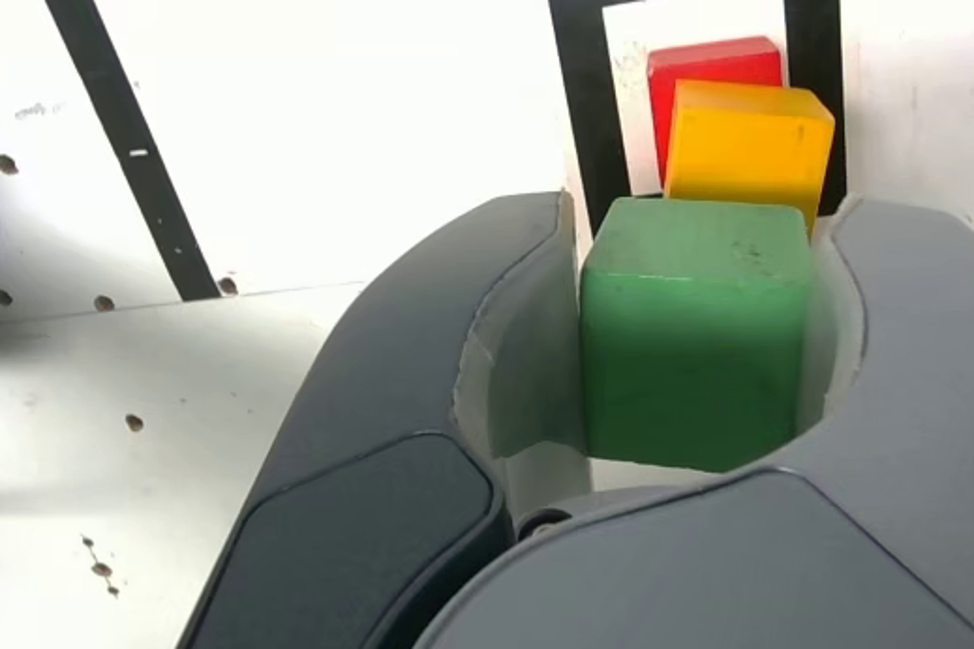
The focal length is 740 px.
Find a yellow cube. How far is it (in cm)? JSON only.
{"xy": [751, 143], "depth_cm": 18.7}
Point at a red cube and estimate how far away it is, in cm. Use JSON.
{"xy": [751, 60], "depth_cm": 22.0}
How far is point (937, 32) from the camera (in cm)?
24.6
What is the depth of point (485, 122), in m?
0.277
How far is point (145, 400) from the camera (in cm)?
35.5
